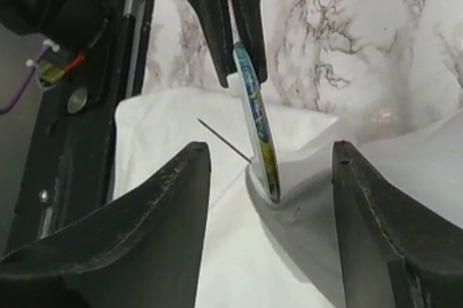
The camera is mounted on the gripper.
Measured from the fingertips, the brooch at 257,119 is 22 millimeters away.
